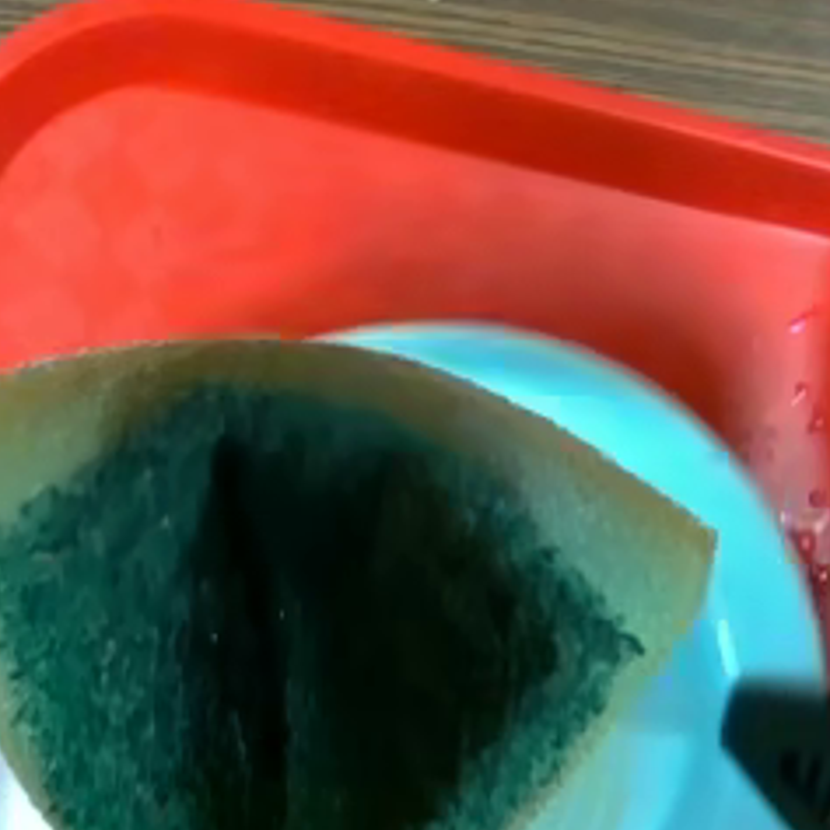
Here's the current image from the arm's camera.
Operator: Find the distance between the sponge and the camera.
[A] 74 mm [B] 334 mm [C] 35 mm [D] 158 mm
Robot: A
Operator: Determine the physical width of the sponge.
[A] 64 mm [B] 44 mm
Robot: B
